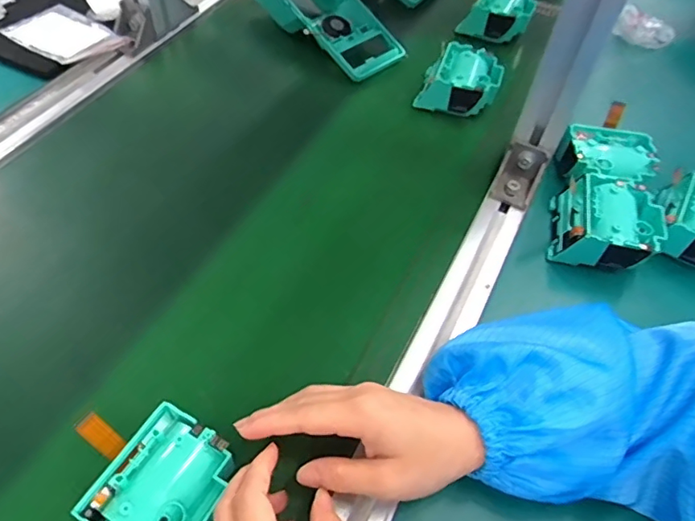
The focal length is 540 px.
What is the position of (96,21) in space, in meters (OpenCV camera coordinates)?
(-0.283, -0.270, 0.606)

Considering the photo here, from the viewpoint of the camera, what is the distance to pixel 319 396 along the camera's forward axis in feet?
1.04

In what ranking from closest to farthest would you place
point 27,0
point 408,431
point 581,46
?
point 408,431 → point 581,46 → point 27,0

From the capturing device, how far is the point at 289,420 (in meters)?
0.30

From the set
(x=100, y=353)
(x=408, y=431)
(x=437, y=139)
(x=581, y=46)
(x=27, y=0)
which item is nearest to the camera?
(x=408, y=431)

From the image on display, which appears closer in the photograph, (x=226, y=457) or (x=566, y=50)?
(x=226, y=457)

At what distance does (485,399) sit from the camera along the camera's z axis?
1.046 ft

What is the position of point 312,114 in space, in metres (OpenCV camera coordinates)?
(-0.038, -0.158, 0.583)

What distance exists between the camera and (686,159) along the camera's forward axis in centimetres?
61.2

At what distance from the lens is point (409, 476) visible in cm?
28.9

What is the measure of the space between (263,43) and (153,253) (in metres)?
0.31

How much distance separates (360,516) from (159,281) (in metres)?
0.49

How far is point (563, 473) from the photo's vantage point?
30.5 cm

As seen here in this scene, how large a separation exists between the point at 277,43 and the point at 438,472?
512 mm

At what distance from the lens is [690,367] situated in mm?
314

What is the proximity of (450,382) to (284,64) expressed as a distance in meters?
0.42

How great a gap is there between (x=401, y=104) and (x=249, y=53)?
0.19 meters

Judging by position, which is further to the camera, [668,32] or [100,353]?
[100,353]

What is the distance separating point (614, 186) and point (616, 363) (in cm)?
19.3

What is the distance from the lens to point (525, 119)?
0.48 meters

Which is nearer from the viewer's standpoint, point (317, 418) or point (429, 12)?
point (317, 418)

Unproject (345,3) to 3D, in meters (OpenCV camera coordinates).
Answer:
(-0.002, -0.305, 0.638)

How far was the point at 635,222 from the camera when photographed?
433 millimetres
